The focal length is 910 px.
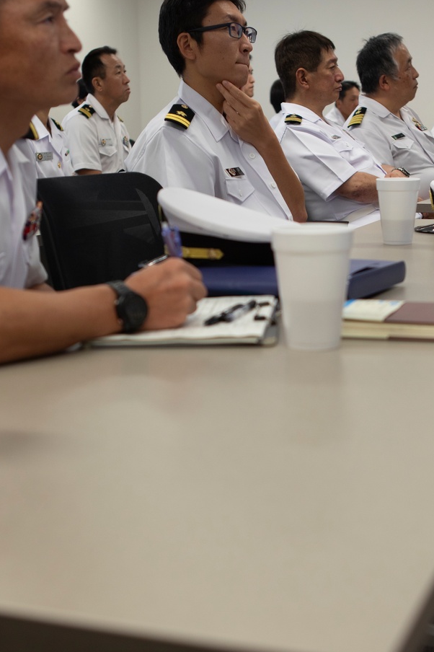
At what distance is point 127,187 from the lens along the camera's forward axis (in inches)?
71.9

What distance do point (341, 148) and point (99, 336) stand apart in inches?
97.3

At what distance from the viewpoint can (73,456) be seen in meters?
0.78

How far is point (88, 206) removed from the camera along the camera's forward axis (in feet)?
5.72

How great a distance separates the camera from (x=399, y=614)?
0.51 m

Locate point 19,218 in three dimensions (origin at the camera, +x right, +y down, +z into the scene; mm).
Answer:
(-305, -166, 1415)

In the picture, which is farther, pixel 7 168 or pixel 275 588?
pixel 7 168

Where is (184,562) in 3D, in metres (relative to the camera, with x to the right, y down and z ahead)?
(-0.02, 0.15, 0.58)

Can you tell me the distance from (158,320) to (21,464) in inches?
16.8

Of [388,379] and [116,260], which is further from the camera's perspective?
[116,260]

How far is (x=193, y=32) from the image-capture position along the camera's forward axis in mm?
2451

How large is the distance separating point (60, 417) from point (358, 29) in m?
9.66

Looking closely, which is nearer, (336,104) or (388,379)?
(388,379)

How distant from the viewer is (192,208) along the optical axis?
51.6 inches

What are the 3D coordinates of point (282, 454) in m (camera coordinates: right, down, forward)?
(0.05, 0.11, 0.76)

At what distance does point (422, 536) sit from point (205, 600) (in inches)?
6.4

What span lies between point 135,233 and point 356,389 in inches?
38.3

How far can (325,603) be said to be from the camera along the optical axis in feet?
1.71

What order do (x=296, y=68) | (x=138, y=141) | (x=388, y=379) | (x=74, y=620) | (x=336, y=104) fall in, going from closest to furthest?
(x=74, y=620)
(x=388, y=379)
(x=138, y=141)
(x=296, y=68)
(x=336, y=104)

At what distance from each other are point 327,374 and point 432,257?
918mm

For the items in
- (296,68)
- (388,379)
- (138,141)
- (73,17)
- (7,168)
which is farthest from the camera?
(73,17)

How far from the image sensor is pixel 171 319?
1.16 meters

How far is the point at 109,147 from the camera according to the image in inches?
232
